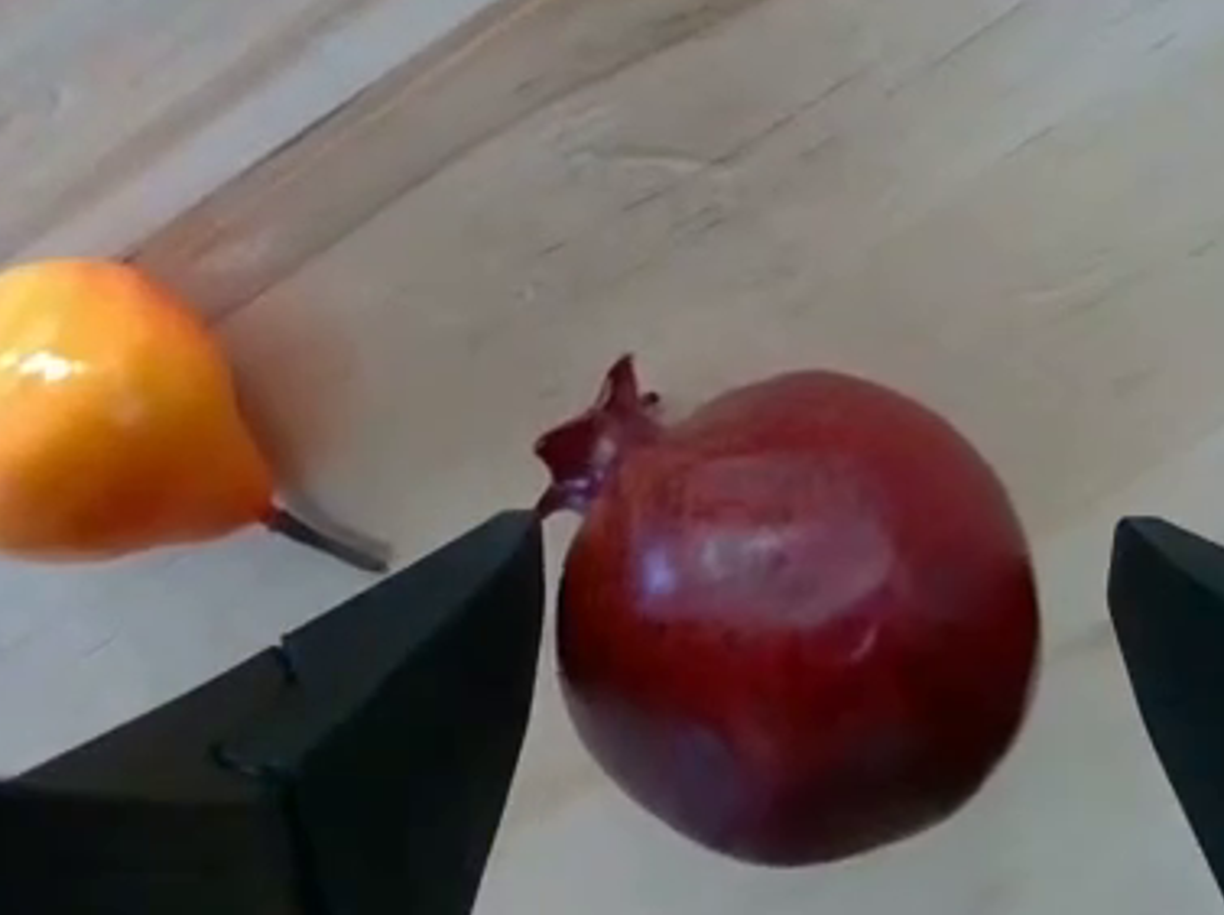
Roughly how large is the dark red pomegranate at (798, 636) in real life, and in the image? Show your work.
Real size ≈ 4.5 cm
Edges: (771, 381), (823, 858)
Size in pixels = √((823 - 771)² + (858 - 381)²) = 480 px
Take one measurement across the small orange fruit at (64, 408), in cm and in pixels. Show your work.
Real size ≈ 3.0 cm
Edges: (39, 265), (91, 555)
Size in pixels = √((91 - 39)² + (555 - 265)²) = 295 px
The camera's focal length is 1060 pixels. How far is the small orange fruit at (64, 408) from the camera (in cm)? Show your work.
Distance from the camera = focal length × real size / size in pixels = 1060 × 3.0 / 295 = 10.8 cm
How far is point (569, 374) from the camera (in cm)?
12.8
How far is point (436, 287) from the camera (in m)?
0.124
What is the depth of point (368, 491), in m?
0.131
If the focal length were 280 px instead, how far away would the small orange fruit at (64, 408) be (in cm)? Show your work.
Distance from the camera = focal length × real size / size in pixels = 280 × 3.0 / 295 = 2.8 cm
